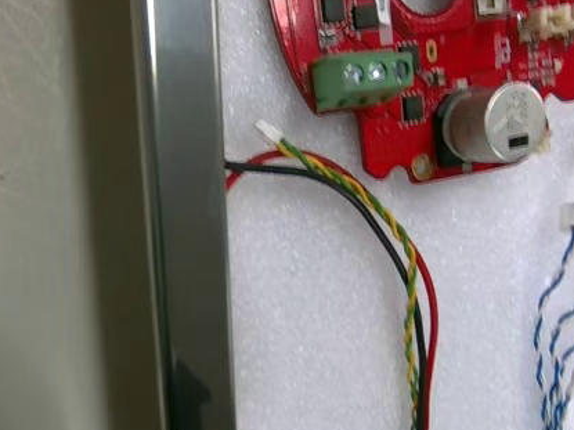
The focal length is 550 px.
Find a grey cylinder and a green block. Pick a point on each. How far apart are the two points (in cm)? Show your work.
Grey cylinder: pixel (491, 125), depth ≈ 11.1 cm
Green block: pixel (365, 79), depth ≈ 10.7 cm
Offset across the image ≈ 2.8 cm
Depth offset = 11.1 − 10.7 = 0.4 cm
Straight-line distance = √(offset across the image² + depth offset²) = √(2.8² + 0.4²) = 2.8 cm
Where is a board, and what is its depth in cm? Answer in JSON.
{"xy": [415, 6], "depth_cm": 12.1}
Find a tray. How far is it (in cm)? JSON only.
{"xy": [188, 199], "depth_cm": 8.6}
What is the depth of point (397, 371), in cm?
14.3
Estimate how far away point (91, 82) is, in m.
0.102
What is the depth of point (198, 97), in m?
0.084
